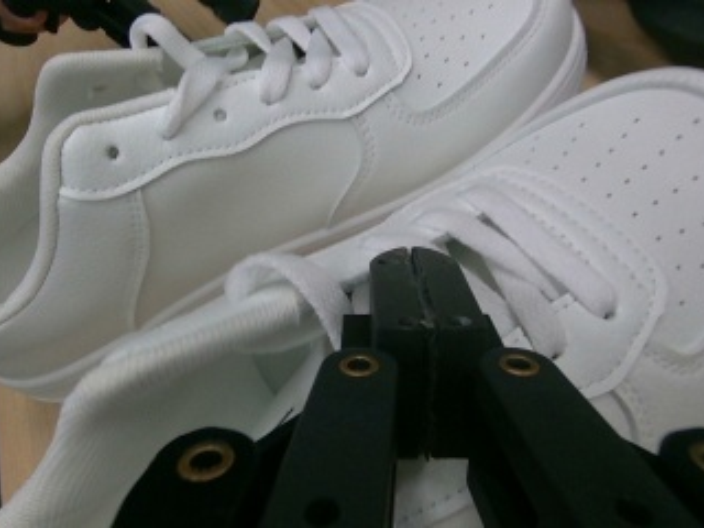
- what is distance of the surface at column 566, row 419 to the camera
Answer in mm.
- 59 mm
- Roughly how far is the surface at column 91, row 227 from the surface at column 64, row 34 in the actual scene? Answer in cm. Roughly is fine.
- 33 cm
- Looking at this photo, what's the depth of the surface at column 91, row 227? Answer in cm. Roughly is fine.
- 14 cm
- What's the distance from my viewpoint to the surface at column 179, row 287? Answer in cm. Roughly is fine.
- 17 cm
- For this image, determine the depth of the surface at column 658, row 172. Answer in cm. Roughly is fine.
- 13 cm
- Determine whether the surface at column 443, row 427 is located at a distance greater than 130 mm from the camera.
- nope
